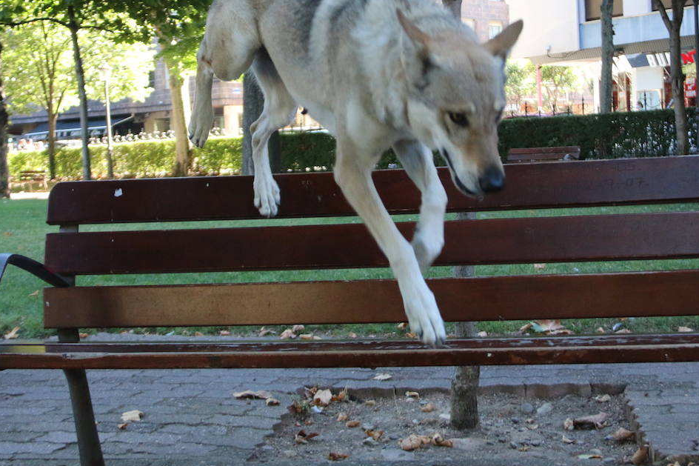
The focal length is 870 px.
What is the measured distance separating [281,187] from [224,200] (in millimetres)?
257

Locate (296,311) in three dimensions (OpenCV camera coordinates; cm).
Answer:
(-21, 32, 350)

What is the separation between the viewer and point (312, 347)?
2815mm

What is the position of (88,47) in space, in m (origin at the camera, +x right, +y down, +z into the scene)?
(-9.82, -6.99, 31.86)

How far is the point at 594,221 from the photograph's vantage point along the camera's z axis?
3477 mm

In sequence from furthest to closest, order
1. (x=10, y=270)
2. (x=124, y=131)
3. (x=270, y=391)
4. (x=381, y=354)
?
(x=124, y=131)
(x=10, y=270)
(x=270, y=391)
(x=381, y=354)

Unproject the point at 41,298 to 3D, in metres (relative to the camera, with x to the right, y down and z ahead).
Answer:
(-2.65, 0.57, 7.35)

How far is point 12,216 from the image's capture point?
14.4 metres

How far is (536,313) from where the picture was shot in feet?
11.2

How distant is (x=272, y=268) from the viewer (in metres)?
3.63

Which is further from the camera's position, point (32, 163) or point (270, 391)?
point (32, 163)

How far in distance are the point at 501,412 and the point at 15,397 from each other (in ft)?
9.05

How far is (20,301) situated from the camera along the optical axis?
7.15 metres

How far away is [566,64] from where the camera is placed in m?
48.2

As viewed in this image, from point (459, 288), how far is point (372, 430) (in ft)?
4.26

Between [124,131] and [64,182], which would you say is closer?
[64,182]

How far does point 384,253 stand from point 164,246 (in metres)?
1.00

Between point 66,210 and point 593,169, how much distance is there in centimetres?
223

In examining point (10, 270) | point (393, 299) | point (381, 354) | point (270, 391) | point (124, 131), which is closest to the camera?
point (381, 354)

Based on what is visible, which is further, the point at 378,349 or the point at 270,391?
the point at 270,391

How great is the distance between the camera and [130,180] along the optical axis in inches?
151

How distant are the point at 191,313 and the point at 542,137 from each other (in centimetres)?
1854

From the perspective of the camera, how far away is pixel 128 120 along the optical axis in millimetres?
53409
